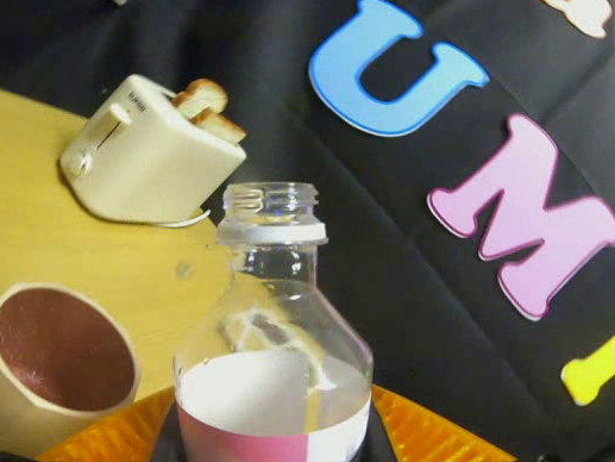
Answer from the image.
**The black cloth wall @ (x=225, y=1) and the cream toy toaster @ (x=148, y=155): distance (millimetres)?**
Best guess: 699 millimetres.

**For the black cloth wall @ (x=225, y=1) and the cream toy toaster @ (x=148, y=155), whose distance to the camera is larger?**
The black cloth wall is the more distant one.

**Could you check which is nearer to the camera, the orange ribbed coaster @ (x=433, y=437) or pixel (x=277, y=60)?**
Closer: the orange ribbed coaster @ (x=433, y=437)

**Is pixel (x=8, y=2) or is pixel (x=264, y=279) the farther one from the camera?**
Pixel (x=8, y=2) is deeper.

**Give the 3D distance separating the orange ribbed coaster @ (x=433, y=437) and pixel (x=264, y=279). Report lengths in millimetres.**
~77 millimetres

